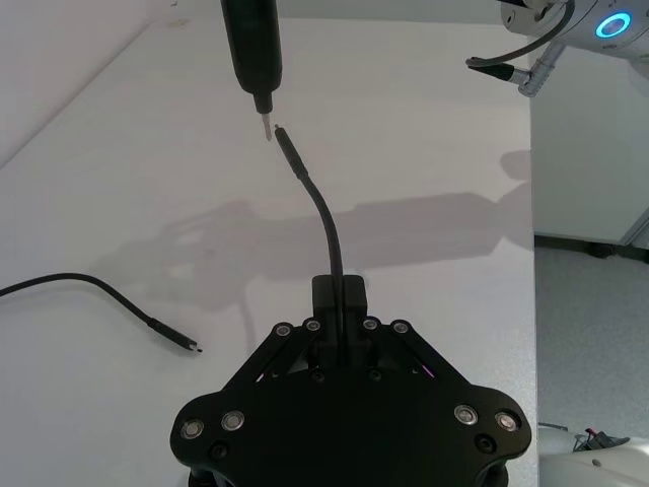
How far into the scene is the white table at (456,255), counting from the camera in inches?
11.4 inches.
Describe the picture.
A black gripper holds a dark cable upright near the tip of a black tool above a white table, with another cable lying to the left and part of a white robot at the top right.
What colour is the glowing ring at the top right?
The glowing ring is blue.
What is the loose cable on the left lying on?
The table.
